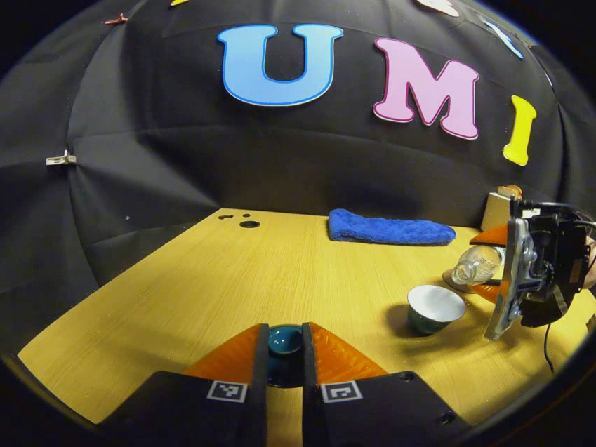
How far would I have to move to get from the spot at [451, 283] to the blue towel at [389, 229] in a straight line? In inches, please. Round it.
11

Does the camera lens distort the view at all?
Yes, it has a wide fisheye look with curved lines and dark corners.

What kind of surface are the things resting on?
They are on a light yellowish wooden table in front of a black backdrop.

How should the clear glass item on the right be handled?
Gently, since glass can break.

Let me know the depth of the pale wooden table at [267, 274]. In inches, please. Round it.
14

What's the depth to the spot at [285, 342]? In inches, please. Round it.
5

